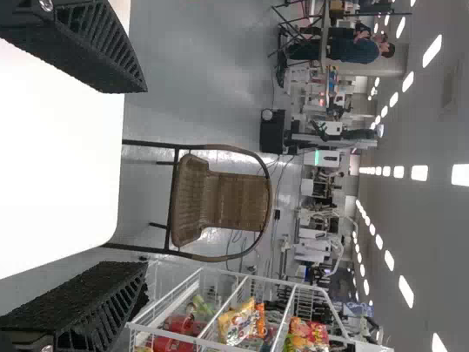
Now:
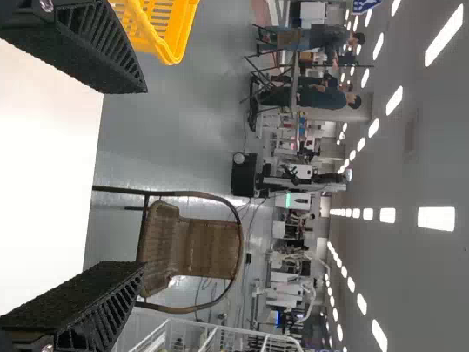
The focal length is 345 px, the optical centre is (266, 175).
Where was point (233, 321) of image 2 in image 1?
[263, 273]
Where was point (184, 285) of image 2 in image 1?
[215, 238]
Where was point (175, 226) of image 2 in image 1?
[205, 179]
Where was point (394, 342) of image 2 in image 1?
[421, 297]
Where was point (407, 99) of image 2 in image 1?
[446, 50]
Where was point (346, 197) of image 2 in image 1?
[377, 155]
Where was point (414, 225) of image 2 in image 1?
[448, 182]
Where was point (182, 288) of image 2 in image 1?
[213, 241]
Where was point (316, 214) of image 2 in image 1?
[345, 172]
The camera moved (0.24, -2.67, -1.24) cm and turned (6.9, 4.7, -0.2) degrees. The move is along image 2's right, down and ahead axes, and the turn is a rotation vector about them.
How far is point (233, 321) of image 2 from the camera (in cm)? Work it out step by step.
In image 1: (263, 273)
Lens distortion: small
With the camera's turn undone = (263, 273) rotated by (-6.9, -4.7, 0.2) degrees = (233, 320)
Parallax in y = 320 − 321 = -1 px, too small to triangulate
Estimated depth ≈ 558.4 cm
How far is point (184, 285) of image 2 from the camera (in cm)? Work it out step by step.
In image 1: (215, 238)
Lens distortion: small
With the camera's turn undone = (215, 238) rotated by (-6.9, -4.7, 0.2) degrees = (183, 283)
Parallax in y = 283 − 285 = -2 px, too small to triangulate
Estimated depth ≈ 323.1 cm
